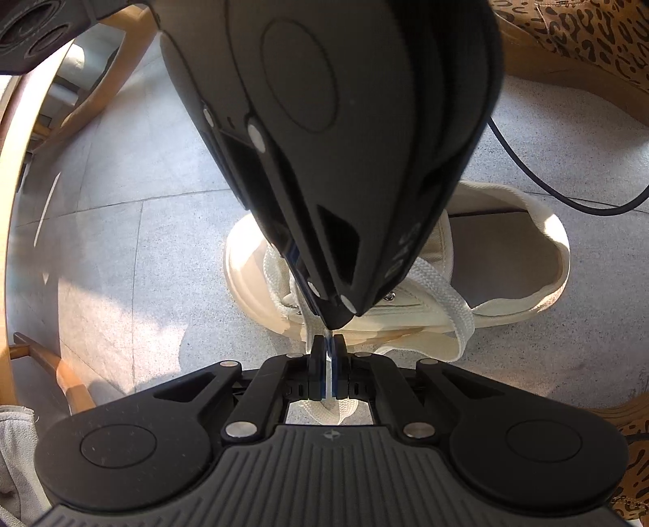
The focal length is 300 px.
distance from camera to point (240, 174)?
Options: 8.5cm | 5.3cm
8.5cm
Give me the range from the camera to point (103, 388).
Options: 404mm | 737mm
404mm
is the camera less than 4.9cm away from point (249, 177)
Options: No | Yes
No
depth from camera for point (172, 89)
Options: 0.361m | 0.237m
0.361m
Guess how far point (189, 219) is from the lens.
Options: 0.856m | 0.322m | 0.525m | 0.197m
0.322m
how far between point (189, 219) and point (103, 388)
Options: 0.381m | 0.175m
0.381m
